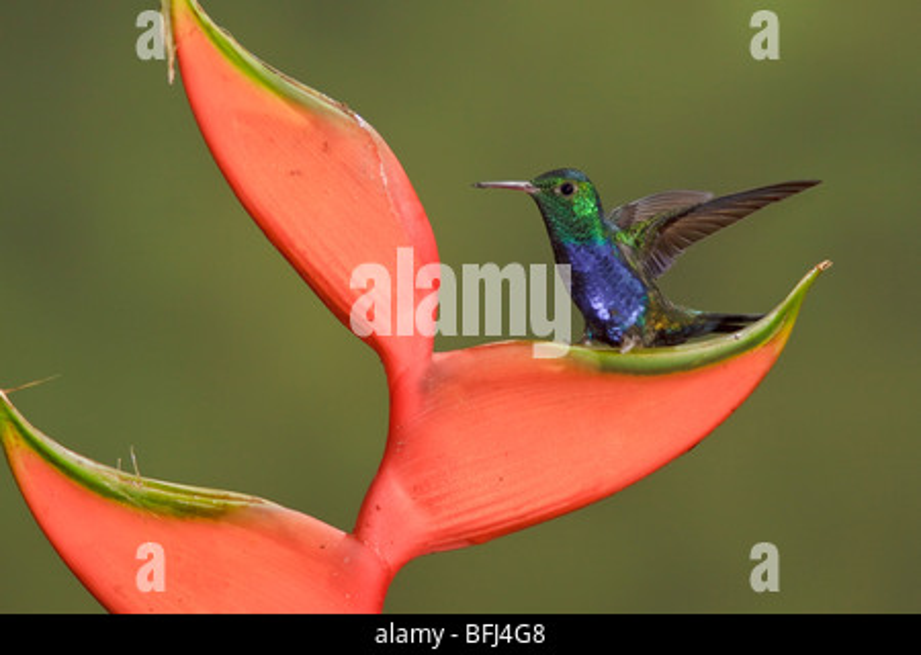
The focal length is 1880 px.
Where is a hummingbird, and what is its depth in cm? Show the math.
Location: (637, 254)
Opposite edges: (473, 185), (760, 316)
Size in the image = √((760 − 473)² + (316 − 185)²) = 315 px
Real size ≈ 7.2 cm
Depth = focal length × real size ÷ size in the image = 1880 × 7.2 ÷ 315 = 43.0 cm
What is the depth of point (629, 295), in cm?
42.9
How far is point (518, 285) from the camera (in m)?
0.434
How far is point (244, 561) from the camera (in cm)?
38.0
